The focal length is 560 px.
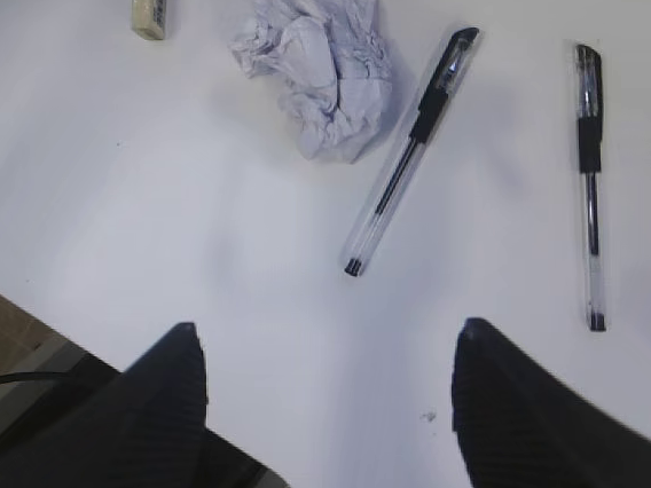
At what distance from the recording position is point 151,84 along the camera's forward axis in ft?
1.096

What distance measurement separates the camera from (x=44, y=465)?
7.1 centimetres

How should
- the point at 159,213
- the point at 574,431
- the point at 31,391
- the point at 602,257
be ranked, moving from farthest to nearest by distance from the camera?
1. the point at 31,391
2. the point at 159,213
3. the point at 602,257
4. the point at 574,431

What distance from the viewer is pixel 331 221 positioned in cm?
32.2

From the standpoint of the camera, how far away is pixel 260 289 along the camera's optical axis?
0.327 m

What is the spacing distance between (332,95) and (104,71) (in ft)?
0.489

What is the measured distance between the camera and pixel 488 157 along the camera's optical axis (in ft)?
1.024

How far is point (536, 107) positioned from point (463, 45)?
0.174 feet

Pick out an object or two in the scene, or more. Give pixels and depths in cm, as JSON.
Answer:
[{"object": "eraser", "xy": [148, 5], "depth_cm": 31.1}, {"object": "pens", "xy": [412, 155], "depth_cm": 31.4}, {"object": "paper", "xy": [322, 63], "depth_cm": 27.8}]

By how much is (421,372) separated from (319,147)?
5.41 inches

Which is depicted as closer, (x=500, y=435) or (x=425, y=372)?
(x=500, y=435)

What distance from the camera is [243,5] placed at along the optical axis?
327 mm

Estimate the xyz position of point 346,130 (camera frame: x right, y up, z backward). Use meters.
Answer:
(0.011, 0.060, -0.293)

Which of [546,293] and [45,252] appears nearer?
[546,293]

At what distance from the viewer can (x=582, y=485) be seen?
2.61 inches

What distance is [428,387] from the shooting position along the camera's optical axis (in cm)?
31.7

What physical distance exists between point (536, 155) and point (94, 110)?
0.259 m

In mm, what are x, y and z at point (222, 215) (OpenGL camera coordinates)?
(-60, 17, -329)
